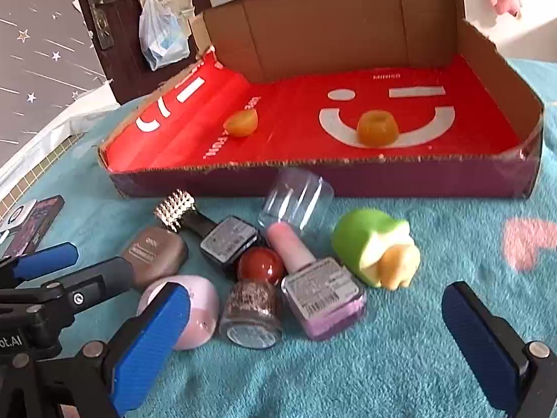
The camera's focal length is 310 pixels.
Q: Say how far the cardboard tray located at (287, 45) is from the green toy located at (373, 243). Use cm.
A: 34.9 centimetres
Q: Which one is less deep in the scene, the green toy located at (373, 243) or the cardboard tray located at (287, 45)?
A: The green toy
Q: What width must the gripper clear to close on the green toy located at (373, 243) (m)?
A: 0.048 metres
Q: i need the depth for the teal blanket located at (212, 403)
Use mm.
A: 121 millimetres
